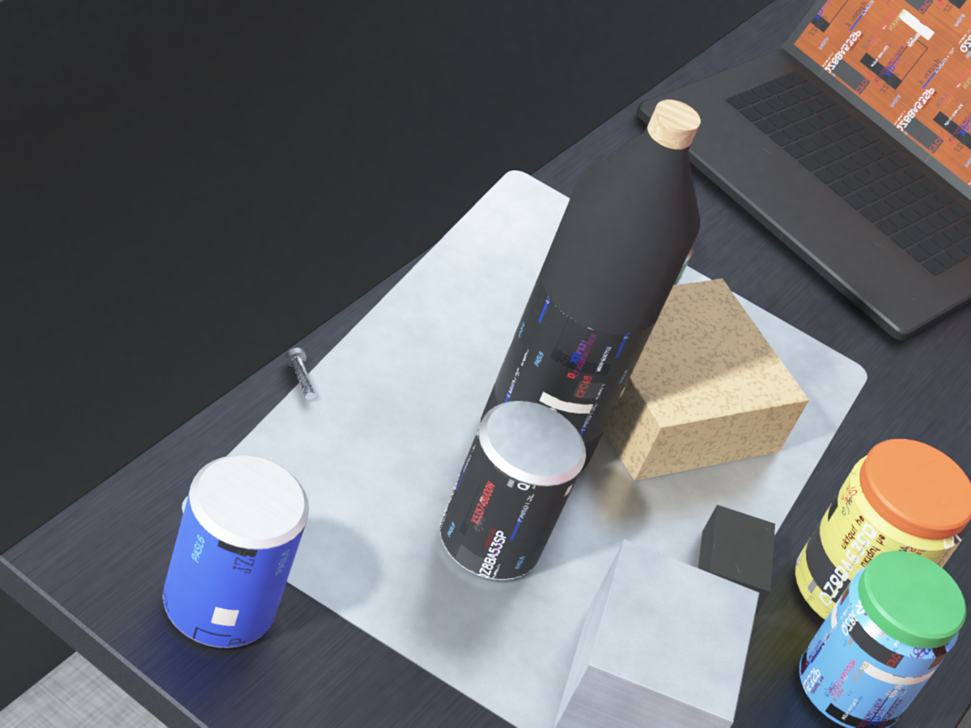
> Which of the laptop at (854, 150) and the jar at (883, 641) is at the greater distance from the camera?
The laptop.
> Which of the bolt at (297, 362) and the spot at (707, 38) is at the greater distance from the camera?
The spot at (707, 38).
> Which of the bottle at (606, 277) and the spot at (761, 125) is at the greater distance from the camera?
The spot at (761, 125).
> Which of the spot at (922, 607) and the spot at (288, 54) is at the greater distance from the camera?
The spot at (288, 54).
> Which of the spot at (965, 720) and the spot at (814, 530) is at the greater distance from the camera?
The spot at (965, 720).
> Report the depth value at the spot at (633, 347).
1.3 metres.
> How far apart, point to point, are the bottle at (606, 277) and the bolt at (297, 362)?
0.3 metres.
